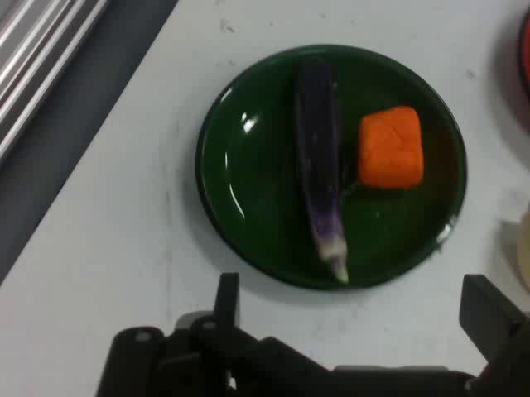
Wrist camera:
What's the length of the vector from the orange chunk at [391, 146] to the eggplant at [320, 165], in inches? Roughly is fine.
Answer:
Just about 2 in.
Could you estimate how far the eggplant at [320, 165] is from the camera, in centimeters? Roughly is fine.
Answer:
The depth is 40 cm.
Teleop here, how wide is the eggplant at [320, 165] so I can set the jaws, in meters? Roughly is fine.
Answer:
About 0.03 m.
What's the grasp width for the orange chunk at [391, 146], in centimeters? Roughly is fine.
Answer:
Best guess: 5 cm.
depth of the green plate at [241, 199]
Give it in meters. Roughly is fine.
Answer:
I'd estimate 0.43 m.
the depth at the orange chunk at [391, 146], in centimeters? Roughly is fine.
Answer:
Maybe 39 cm.
